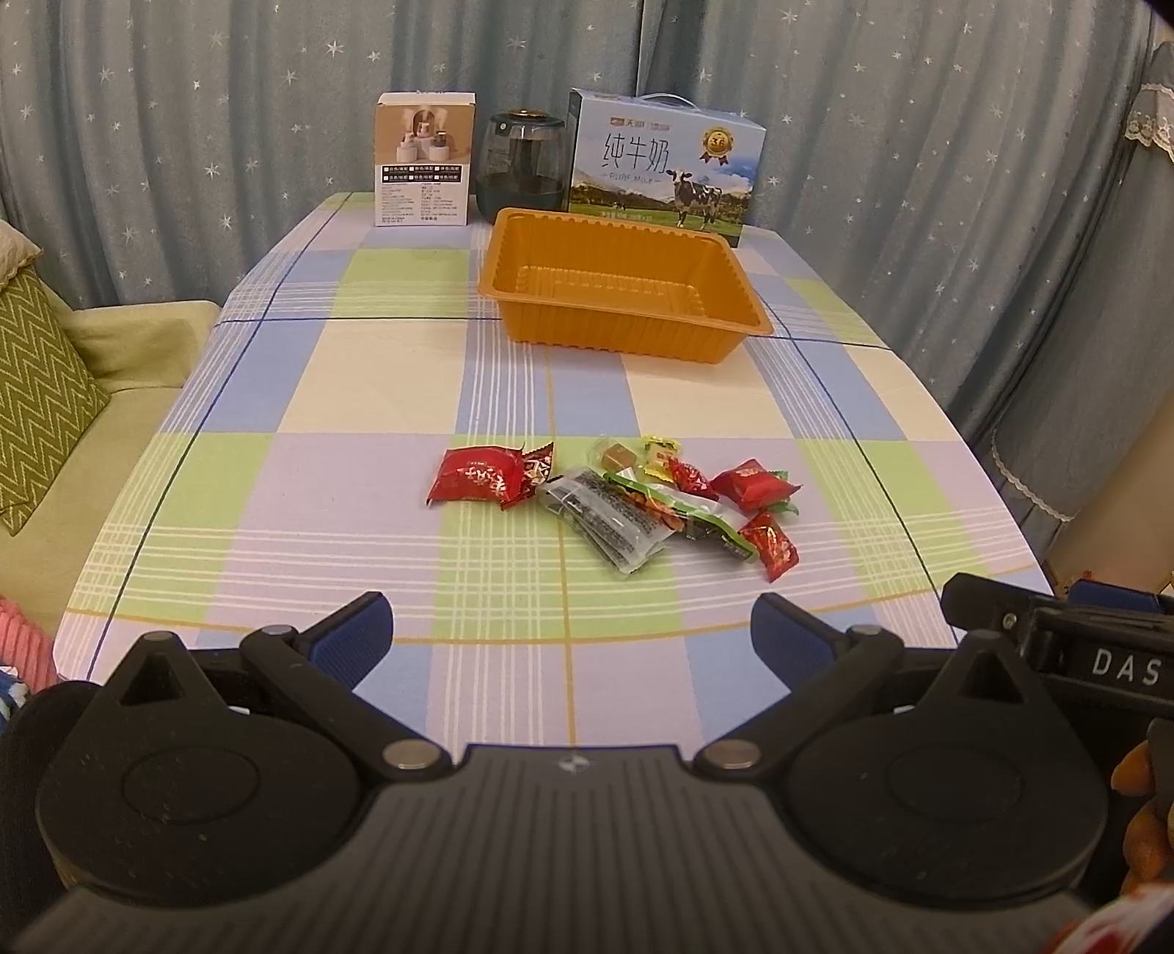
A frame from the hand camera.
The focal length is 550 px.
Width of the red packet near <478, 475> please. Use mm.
The red packet near <478, 475>: about 35 millimetres.
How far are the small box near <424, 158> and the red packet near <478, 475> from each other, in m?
I get 0.530 metres.
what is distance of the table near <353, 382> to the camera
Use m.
Looks like 0.447 metres.
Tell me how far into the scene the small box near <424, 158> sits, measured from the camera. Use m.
Around 0.641 metres.
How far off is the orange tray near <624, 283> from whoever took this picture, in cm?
62.3 centimetres, roughly.
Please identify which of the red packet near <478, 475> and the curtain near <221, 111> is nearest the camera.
The red packet is in front.
